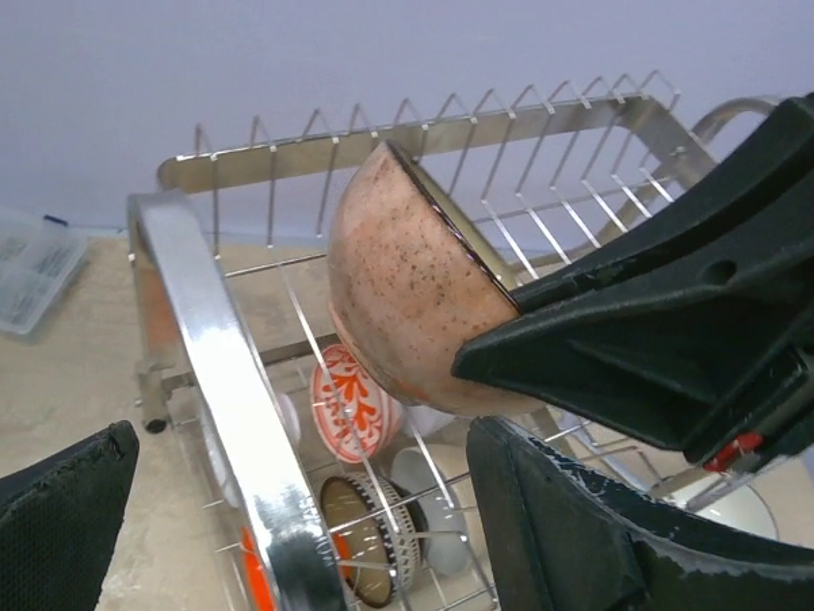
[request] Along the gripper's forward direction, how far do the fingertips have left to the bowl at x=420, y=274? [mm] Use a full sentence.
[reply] The axial distance from the jaws to the bowl at x=420, y=274 is 64 millimeters.
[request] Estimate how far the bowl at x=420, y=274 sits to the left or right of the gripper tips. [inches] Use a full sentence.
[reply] The left/right gap between the gripper fingers and the bowl at x=420, y=274 measures 1.3 inches to the right.
